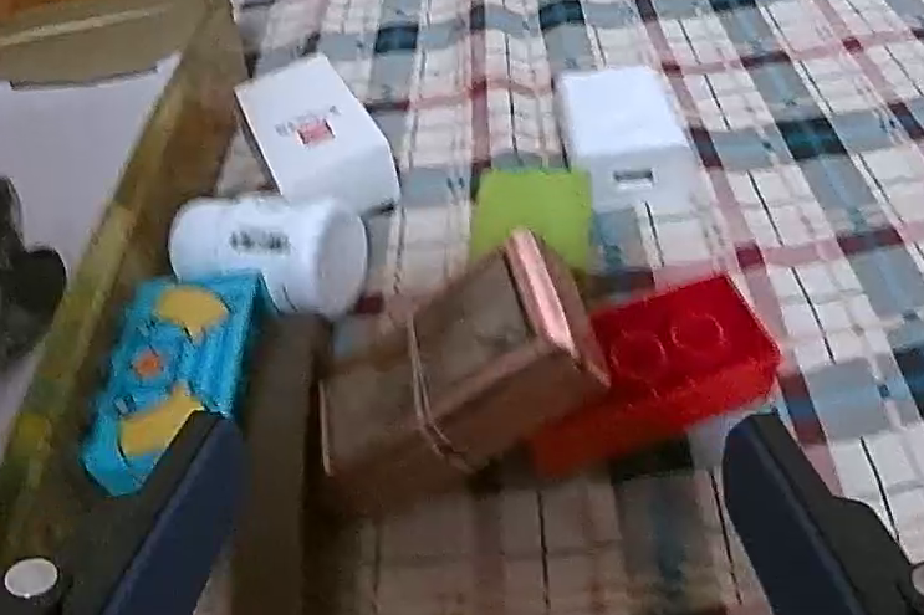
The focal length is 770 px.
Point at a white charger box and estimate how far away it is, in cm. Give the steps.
Location: (316, 139)
Opposite edges: (268, 168), (370, 117)
Apparent size = sqrt((370 - 268)^2 + (168 - 117)^2) = 114 px
True size: about 4.0 cm
Distance = focal length * true size / apparent size = 770 * 4.0 / 114 = 27.0 cm
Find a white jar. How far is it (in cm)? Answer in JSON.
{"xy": [309, 251], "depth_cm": 20.7}
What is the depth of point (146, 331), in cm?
19.3
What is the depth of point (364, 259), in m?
0.234
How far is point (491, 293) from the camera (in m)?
0.170
